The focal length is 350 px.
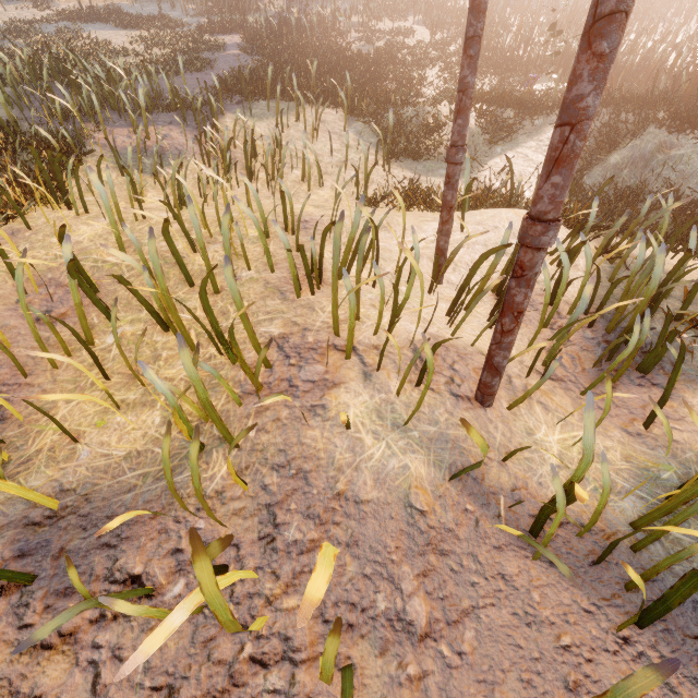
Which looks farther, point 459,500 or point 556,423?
point 556,423

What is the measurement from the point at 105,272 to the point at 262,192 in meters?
4.64

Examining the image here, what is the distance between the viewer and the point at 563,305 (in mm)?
4480

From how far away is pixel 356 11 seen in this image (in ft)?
65.1

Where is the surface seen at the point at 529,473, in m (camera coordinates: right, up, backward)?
(1.36, -0.94, -2.63)

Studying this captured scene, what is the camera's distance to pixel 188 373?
2033 mm

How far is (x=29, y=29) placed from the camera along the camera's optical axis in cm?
1642

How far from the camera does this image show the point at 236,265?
4.31 metres

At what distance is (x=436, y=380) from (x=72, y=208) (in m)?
6.73

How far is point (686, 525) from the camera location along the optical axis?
7.98 feet

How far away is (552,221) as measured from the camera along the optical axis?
193cm

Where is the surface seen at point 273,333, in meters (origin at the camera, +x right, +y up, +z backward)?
(-0.73, 0.15, -3.38)

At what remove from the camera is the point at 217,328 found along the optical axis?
2.82 metres

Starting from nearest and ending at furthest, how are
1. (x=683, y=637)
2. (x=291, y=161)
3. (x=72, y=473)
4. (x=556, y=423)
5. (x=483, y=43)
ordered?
(x=683, y=637) < (x=72, y=473) < (x=556, y=423) < (x=291, y=161) < (x=483, y=43)

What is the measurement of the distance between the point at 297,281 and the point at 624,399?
3465 mm

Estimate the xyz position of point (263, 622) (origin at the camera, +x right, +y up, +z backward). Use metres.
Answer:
(-0.44, -1.41, -1.80)

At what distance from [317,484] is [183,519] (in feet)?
2.93

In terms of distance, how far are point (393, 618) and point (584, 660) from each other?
3.37ft

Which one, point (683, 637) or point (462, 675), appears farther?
point (683, 637)

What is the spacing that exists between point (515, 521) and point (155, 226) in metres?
5.92

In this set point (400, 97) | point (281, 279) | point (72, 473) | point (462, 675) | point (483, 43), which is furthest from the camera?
point (483, 43)

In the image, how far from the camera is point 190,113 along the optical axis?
9.48 metres

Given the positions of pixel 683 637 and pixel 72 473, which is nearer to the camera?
pixel 683 637
